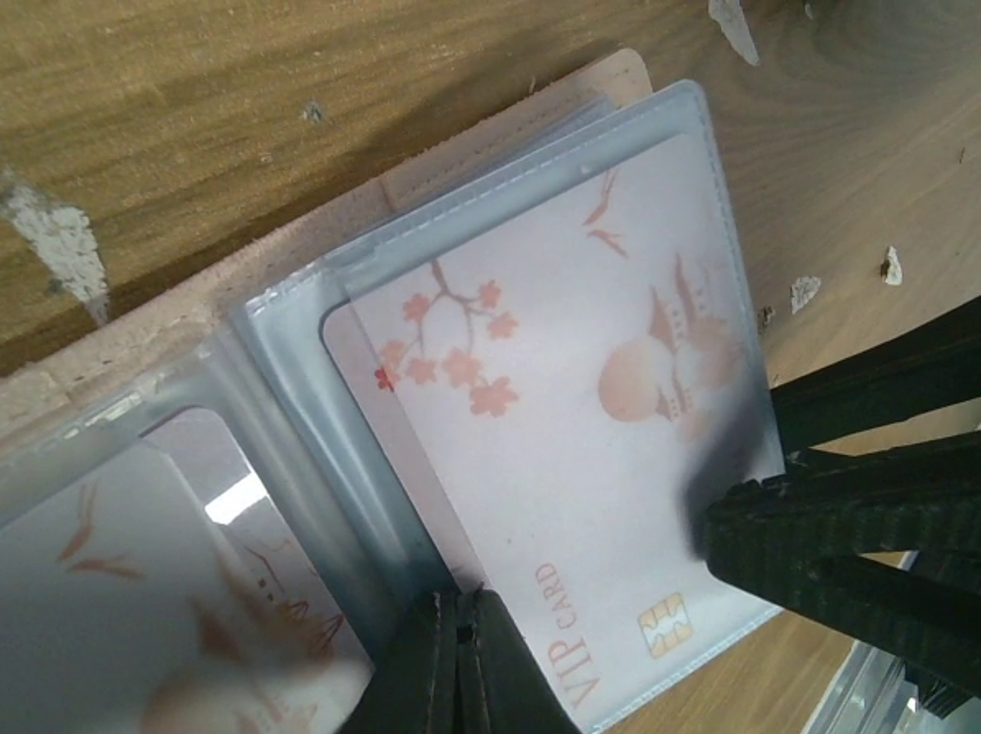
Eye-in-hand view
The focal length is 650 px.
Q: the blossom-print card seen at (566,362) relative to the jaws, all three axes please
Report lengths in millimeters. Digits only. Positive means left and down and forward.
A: [-14, -39, 9]
